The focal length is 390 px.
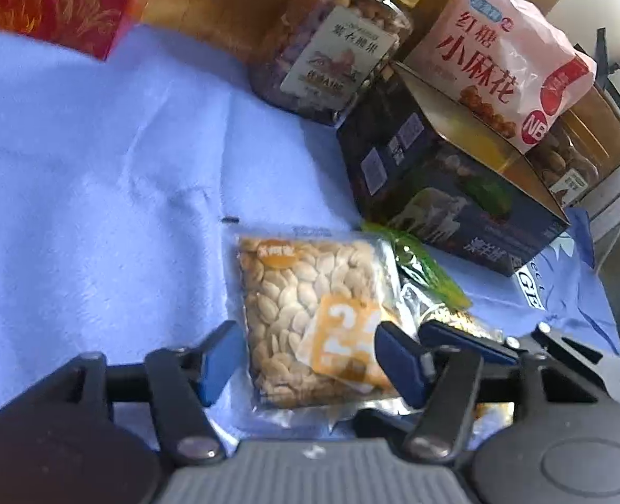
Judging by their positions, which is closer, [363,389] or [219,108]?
[363,389]

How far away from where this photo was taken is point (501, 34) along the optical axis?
0.31 metres

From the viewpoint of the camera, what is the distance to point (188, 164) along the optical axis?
20.6cm

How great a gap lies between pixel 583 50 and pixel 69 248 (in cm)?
59.7

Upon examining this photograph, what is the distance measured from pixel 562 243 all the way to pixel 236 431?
0.57 meters

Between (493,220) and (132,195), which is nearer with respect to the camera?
(132,195)

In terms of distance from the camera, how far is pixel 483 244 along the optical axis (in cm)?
31.6

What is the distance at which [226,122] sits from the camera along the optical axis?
25.3 cm

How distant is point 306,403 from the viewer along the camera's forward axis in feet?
0.50

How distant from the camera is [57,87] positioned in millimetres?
181

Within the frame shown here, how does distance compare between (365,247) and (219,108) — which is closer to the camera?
(365,247)

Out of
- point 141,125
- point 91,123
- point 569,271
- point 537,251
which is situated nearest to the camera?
point 91,123

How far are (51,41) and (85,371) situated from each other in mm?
257

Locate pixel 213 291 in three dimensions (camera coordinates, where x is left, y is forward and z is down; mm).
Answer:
(42, 166, 17)

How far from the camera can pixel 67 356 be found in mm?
116

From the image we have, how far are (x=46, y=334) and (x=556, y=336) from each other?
9.04 inches

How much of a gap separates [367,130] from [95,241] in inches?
8.79

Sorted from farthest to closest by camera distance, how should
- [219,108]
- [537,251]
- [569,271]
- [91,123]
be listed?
[569,271]
[537,251]
[219,108]
[91,123]

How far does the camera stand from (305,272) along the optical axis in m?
0.18

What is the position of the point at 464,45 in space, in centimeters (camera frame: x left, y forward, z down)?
(-15.2, 32.5, -20.1)

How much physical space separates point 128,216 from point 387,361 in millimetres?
127

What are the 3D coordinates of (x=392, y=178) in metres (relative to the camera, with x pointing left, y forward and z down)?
(-0.056, 0.259, -0.049)

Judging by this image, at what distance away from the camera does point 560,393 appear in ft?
0.25
